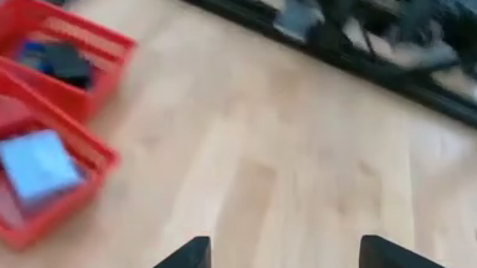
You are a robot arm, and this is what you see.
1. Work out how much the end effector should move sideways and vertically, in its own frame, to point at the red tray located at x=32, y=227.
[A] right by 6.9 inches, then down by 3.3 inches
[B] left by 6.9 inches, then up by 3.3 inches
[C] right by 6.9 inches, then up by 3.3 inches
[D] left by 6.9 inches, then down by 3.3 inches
D
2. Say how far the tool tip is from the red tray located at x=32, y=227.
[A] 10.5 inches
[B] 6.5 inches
A
